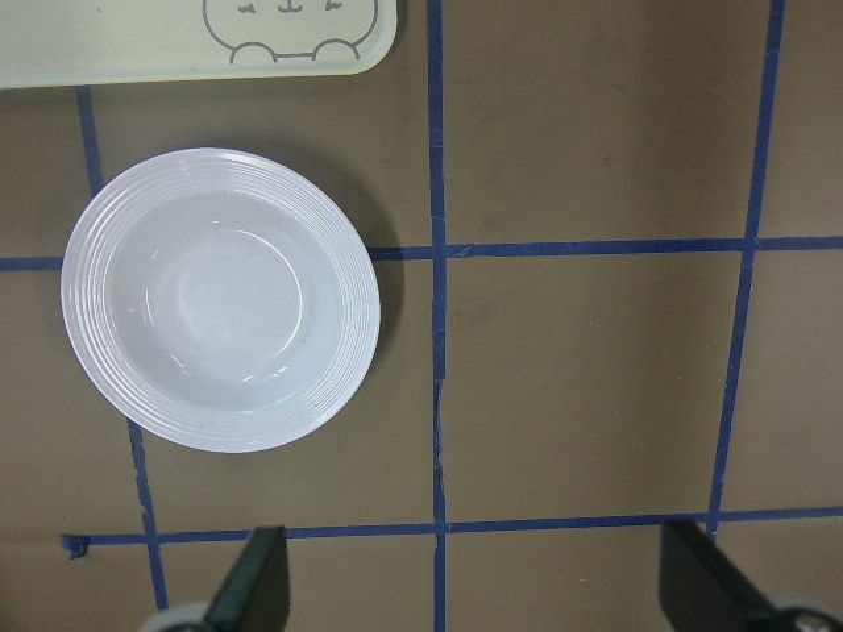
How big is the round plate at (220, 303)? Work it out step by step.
Physical size ≈ 22.0 cm
Opposite edges: (62, 300), (378, 300)
Size in pixels = 378 − 62 = 316 px
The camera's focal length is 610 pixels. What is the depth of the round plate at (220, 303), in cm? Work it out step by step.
Depth = focal length × physical size ÷ size in pixels = 610 × 22.0 ÷ 316 = 42.5 cm
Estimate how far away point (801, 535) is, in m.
0.546
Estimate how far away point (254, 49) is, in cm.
41.4
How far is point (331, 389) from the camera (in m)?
0.460
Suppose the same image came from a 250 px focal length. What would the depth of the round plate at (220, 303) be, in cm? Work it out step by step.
Depth = focal length × physical size ÷ size in pixels = 250 × 22.0 ÷ 316 = 17.4 cm
